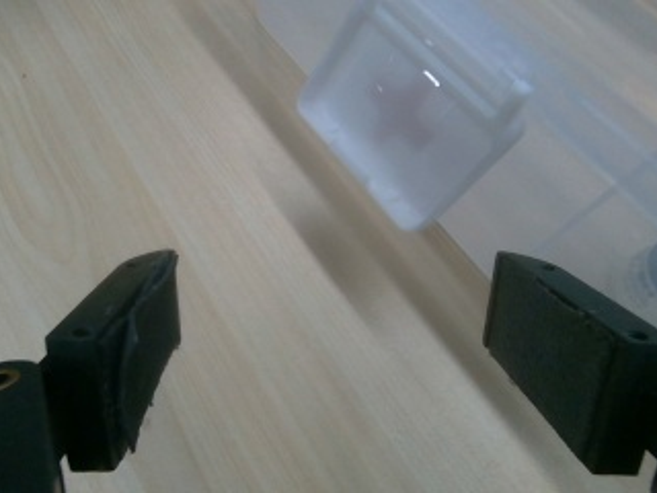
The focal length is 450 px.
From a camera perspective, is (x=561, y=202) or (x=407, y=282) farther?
(x=561, y=202)

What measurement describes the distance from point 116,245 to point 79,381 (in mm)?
148

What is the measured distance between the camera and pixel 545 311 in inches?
3.32

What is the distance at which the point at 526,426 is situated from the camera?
0.183 meters

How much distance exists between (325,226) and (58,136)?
144mm

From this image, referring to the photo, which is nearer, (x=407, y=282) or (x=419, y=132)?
(x=419, y=132)

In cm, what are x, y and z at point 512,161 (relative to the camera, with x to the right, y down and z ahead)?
(9.1, -4.2, 23.0)

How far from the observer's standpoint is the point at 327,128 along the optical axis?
0.164m

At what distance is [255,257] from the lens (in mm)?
200

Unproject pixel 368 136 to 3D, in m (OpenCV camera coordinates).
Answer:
(0.013, -0.038, 0.156)

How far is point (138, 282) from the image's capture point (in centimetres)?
8.0

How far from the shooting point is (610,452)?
7.4 cm

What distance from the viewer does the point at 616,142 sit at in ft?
0.786

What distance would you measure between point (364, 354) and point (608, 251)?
12.4cm

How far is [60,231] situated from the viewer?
7.73 inches

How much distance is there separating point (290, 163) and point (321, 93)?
59mm

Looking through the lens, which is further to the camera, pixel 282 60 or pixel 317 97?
pixel 282 60

